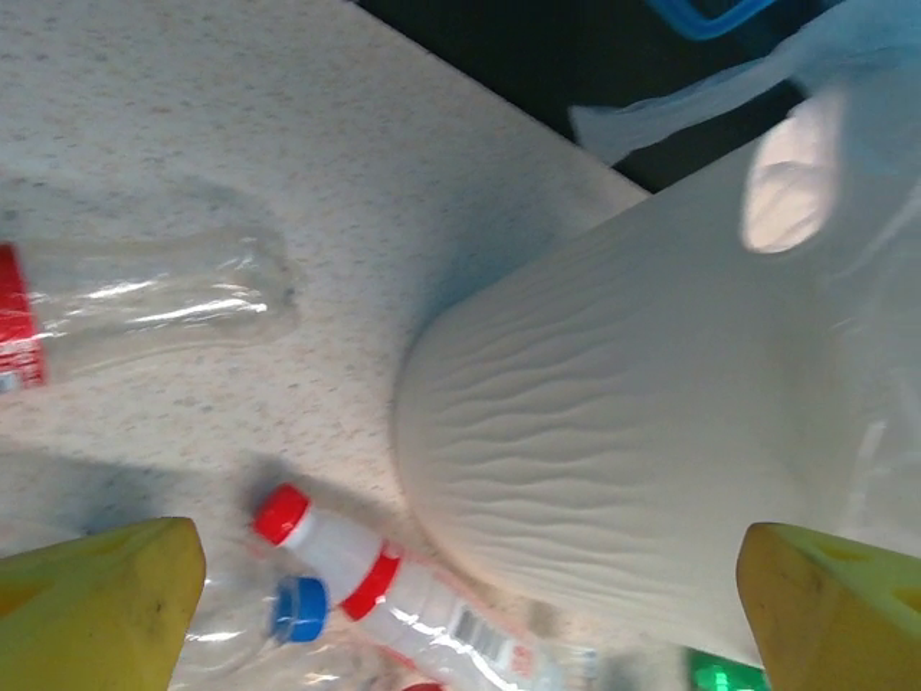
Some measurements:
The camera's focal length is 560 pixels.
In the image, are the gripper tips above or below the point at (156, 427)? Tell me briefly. In the image, the gripper tips are below the point at (156, 427).
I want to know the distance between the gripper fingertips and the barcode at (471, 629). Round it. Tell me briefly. The barcode at (471, 629) sits 25 cm from the gripper's fingertips.
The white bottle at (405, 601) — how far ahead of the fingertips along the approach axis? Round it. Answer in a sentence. Moving straight along its axis, the tool tip reaches the level of the white bottle at (405, 601) after 13 cm.
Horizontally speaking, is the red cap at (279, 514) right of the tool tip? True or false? false
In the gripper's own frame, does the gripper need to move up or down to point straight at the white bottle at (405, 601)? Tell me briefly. Move down.
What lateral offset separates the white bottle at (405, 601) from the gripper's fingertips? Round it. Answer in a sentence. The left/right displacement of the white bottle at (405, 601) relative to the tool tip is 3 cm left.
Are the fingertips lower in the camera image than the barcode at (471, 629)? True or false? False.
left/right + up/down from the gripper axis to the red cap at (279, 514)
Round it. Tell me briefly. The gripper should go 10 cm left and 14 cm down.
